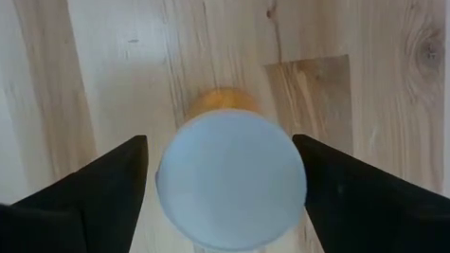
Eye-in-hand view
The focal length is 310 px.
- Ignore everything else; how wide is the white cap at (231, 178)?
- Something like 1.7 inches.
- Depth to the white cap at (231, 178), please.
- Roughly 3.4 inches from the viewpoint.
